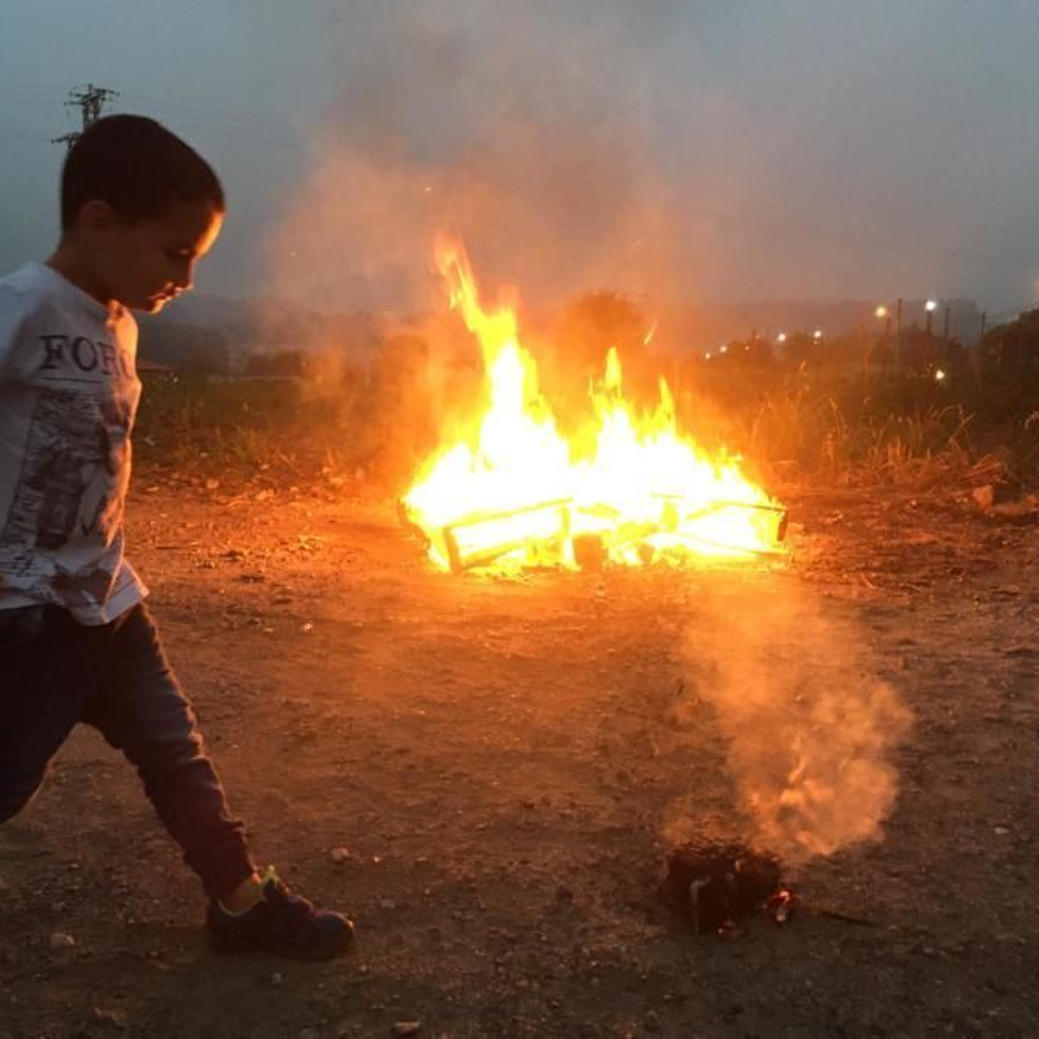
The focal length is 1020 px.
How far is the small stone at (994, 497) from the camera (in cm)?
742.4
